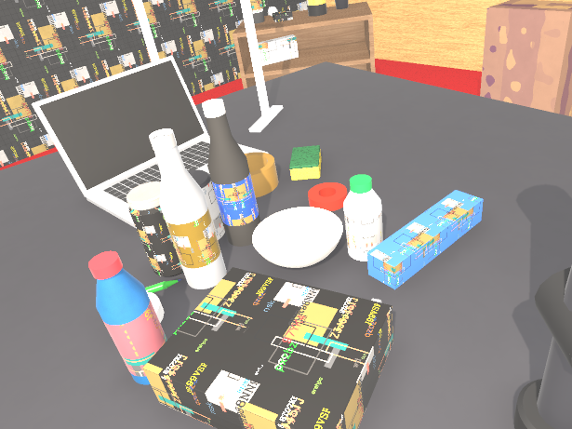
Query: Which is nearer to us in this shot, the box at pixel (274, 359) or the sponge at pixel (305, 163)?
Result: The box.
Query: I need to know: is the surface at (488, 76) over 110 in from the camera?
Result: No.
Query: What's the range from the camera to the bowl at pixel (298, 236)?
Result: About 28.7 in.
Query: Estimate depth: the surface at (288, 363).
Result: About 17.8 in.
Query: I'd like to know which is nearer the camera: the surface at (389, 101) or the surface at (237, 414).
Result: The surface at (237, 414).
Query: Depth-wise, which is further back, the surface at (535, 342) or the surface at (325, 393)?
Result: The surface at (535, 342).
